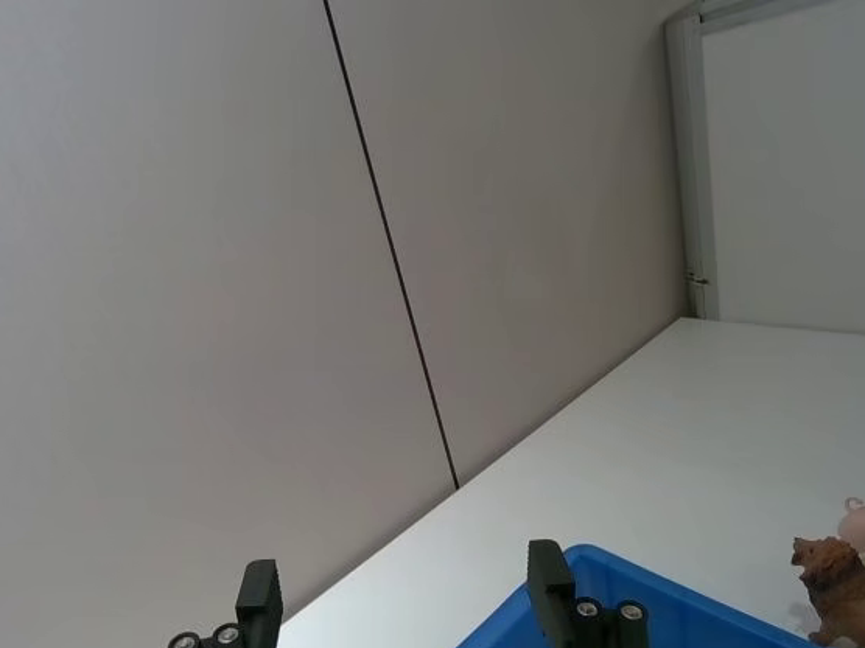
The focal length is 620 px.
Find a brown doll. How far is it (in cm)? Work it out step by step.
Position in the image: (836, 578)
Endpoints: (835, 538), (835, 637)
Apparent span = 637 - 538 = 99 px
True span: about 5.3 cm
Distance from the camera = focal length * true span / apparent span = 620 * 5.3 / 99 = 33.2 cm
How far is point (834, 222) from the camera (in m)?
0.62
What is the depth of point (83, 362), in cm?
37.1
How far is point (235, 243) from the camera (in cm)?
42.1
